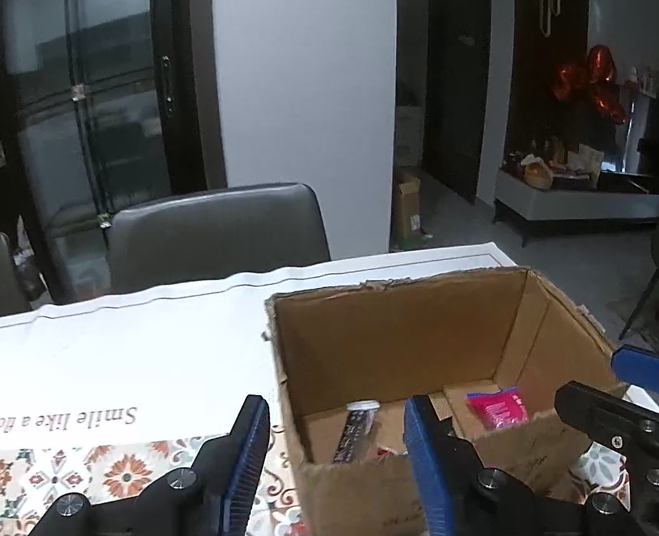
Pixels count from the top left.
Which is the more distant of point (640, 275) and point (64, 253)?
Point (640, 275).
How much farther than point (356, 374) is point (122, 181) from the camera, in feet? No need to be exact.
3 ft.
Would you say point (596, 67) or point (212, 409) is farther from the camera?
Point (596, 67).
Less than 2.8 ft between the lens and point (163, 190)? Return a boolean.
False
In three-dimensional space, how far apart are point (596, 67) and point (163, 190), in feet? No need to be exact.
9 ft.
